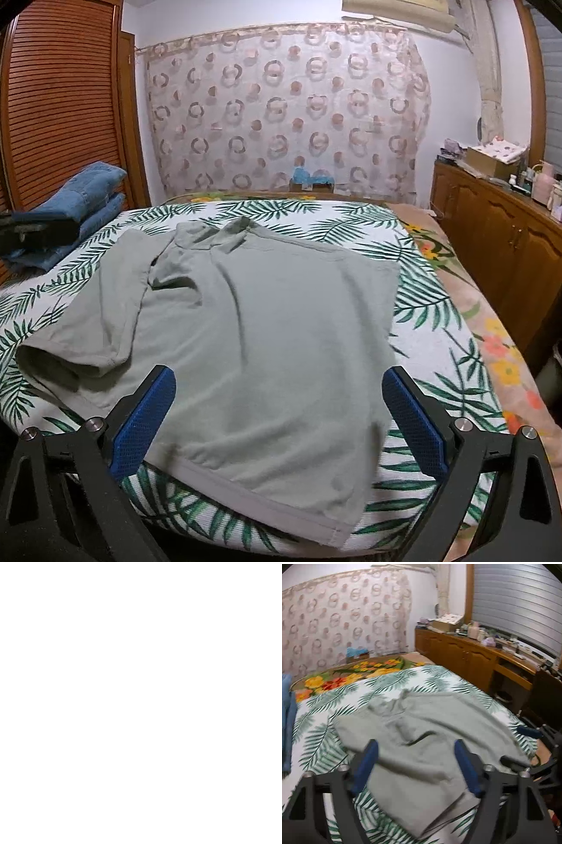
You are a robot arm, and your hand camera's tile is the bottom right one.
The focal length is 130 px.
Give the depth of the floral blanket at (350, 674) relative to the camera. In millimeters, please. No need to be exact. Answer: 1025 millimetres
Give the depth of point (371, 687) relative to the camera. In millimeters, please. No need to be exact. Answer: 364 millimetres
Give the depth of point (352, 700) relative to the camera. In millimeters, please. No need to be exact. Answer: 314 millimetres
Give the depth of point (377, 797) relative to the camera. In millimeters, please. No need to be exact. Answer: 142 millimetres
